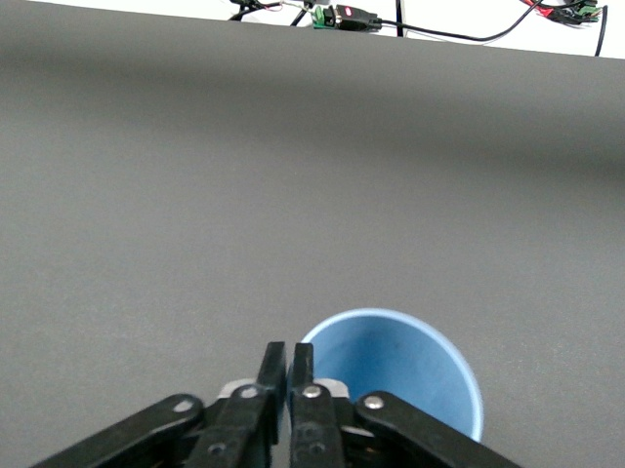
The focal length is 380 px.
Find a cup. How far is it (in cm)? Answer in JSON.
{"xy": [374, 350], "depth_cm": 18.5}
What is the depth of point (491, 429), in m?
0.249
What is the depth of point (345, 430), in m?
0.105
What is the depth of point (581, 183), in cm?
36.4
